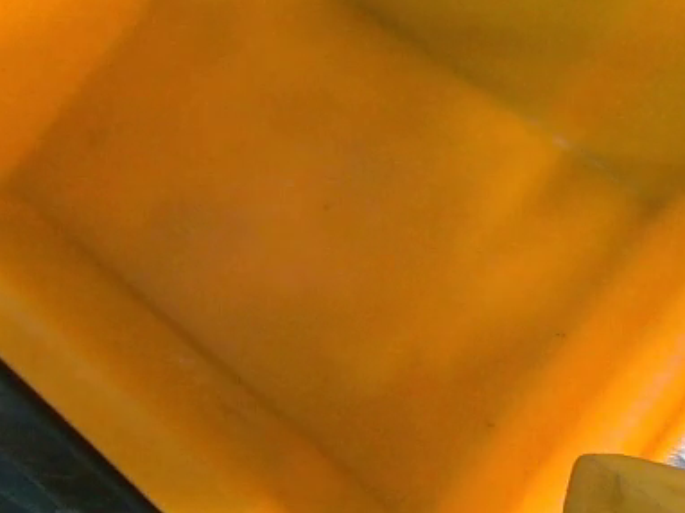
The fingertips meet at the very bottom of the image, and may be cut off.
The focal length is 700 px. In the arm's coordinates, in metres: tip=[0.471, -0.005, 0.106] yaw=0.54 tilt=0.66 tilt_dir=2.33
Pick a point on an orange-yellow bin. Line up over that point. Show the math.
Orange-yellow bin: pixel (350, 144)
Where the gripper would land: (265, 476)
Error right in the picture ≈ 0.014 m
Error up in the picture ≈ 0.074 m
Picture right, in the arm's axes = (cos(yaw), sin(yaw)) = (cos(0.54), sin(0.54)) = (0.858, 0.514)
Picture up, in the arm's axes = (-sin(yaw), cos(yaw)) = (-0.514, 0.858)
Move = error right · picture right + error up · picture up = 0.014 · (0.858, 0.514) + 0.074 · (-0.514, 0.858) = (-0.026, 0.071) m
New position = tip + move = (0.471, -0.005) + (-0.026, 0.071) = (0.445, 0.066) m
Length of the move = √((-0.026)² + 0.071²) = 0.076 m
Already lined up (within 0.02 m)? 0.076 ≥ 0.02, so no
